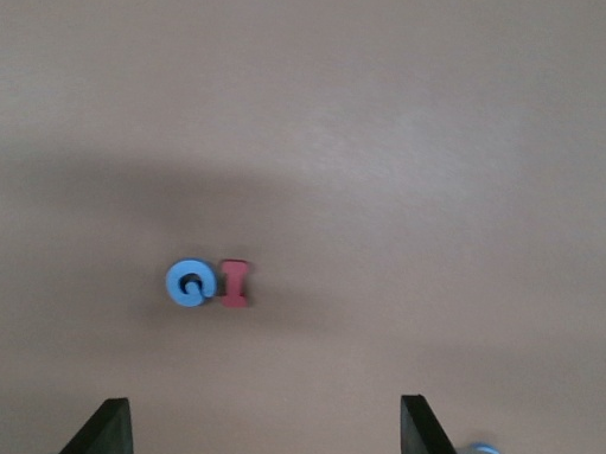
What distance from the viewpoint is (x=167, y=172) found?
0.297m

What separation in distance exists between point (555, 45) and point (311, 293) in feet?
0.738

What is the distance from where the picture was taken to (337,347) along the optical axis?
0.318m

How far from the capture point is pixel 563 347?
1.061ft

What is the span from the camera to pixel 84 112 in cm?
29.0

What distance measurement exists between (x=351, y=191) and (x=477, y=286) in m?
0.109

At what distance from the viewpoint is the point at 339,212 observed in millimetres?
305

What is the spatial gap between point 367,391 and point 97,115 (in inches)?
10.22

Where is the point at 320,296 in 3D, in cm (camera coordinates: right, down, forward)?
(1.2, 4.8, 31.3)

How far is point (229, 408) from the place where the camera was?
0.321 meters

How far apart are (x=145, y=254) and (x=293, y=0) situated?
188 mm

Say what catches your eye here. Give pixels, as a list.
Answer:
- blue letter (486,452)

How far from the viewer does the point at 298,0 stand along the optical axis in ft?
0.938

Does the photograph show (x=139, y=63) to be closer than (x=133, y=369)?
Yes

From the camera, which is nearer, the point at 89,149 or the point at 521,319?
the point at 89,149

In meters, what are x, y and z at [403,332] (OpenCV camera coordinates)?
(0.070, 0.074, 0.318)

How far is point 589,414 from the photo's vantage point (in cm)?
33.1
